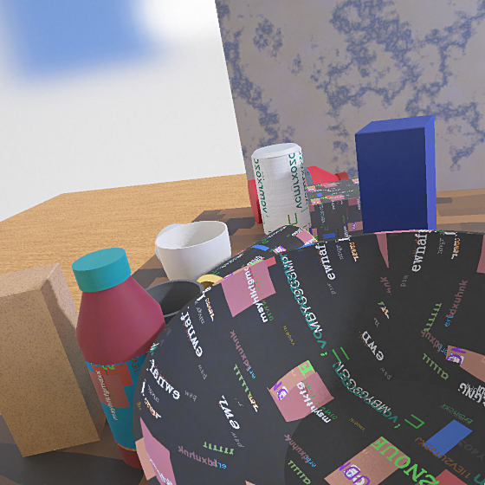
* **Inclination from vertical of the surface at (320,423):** 90 degrees
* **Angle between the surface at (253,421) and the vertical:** 43 degrees
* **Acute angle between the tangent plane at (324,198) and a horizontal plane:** 1 degree
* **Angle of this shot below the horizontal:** 21 degrees
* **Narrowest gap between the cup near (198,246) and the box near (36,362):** 13 cm
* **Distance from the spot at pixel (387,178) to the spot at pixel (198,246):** 19 cm
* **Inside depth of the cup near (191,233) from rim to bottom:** 7 cm
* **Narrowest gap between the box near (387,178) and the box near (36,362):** 27 cm
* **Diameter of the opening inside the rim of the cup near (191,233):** 7 cm
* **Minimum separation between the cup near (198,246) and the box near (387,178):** 13 cm
